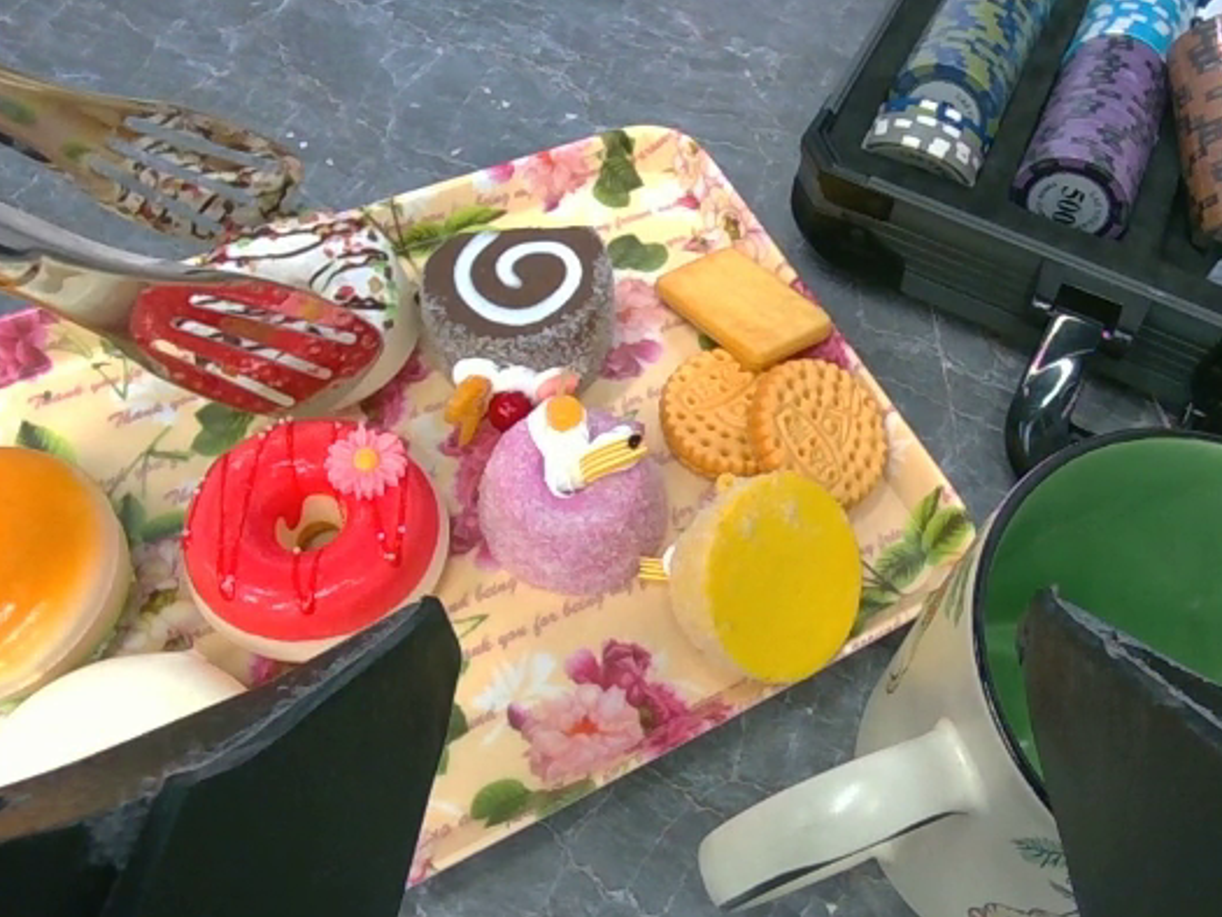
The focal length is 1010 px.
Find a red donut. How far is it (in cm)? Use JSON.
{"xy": [364, 534], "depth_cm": 26.3}
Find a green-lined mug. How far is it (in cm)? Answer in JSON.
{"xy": [1206, 550], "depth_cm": 24.1}
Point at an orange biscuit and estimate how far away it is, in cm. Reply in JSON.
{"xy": [741, 306], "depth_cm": 33.2}
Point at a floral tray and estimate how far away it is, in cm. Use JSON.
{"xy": [590, 692], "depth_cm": 28.3}
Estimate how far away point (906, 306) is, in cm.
36.7
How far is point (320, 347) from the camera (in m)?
0.277
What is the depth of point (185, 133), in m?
0.245
